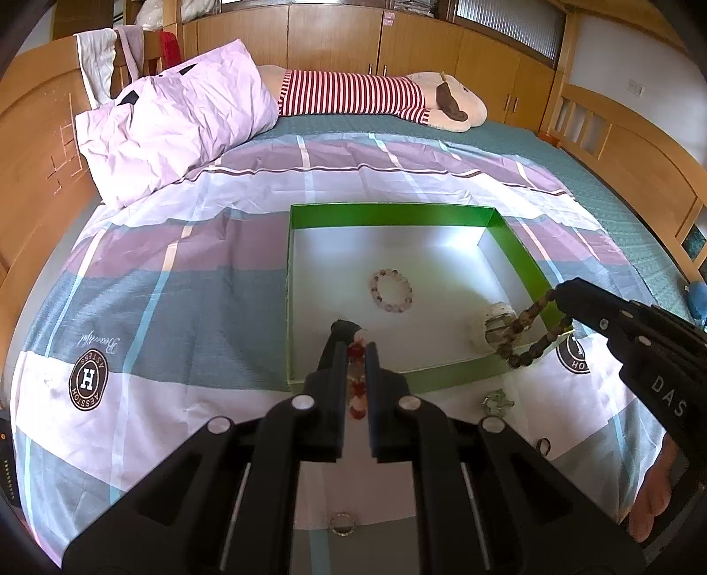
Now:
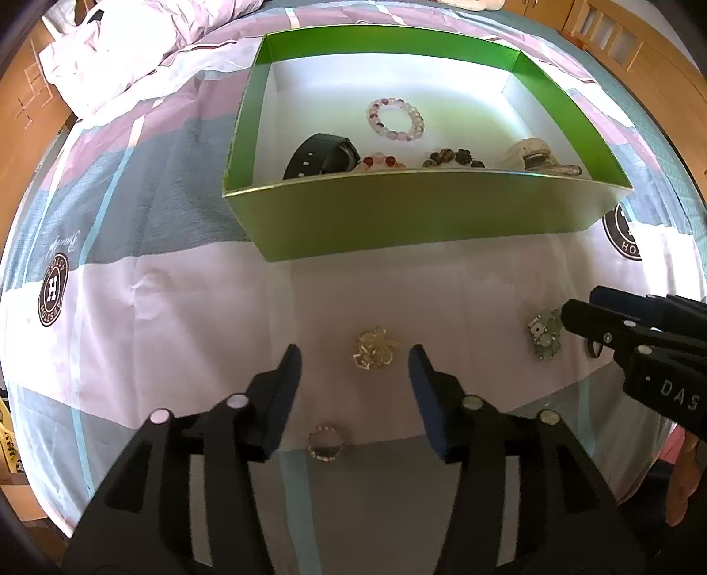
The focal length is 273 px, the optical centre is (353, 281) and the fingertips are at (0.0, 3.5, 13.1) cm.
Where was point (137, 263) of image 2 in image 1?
[188, 391]
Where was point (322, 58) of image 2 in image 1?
[334, 228]
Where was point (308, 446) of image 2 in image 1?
[330, 526]
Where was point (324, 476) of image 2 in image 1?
[341, 547]
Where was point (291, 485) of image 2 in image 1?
[317, 552]
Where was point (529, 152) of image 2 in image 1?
[491, 317]
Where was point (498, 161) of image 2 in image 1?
[468, 321]
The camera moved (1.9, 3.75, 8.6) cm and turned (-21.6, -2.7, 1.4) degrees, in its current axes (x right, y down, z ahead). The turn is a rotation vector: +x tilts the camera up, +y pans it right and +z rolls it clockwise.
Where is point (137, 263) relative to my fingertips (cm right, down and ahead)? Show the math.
Same point in image 1: (188, 391)
Lens distortion: too large to triangulate
Depth: about 16.3 cm
Right of the camera: about -16.9 cm
Down from the camera: about -1.4 cm
Offset = (right, down, depth) - fingertips = (-16.9, -1.4, 16.3) - (0.0, 3.5, 13.1) = (-16.9, -4.9, 3.2) cm
Would the fingertips close on that exact spot? no
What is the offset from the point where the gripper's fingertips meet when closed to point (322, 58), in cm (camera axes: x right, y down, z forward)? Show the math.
Same point in image 1: (334, 228)
Lens distortion: too large to triangulate
Depth: about 19.8 cm
Right of the camera: about -3.0 cm
Down from the camera: about -21.7 cm
Offset = (right, down, depth) - fingertips = (-3.0, -21.7, 19.8) - (0.0, 3.5, 13.1) = (-3.0, -25.2, 6.7) cm
Would the fingertips close on that exact spot? no
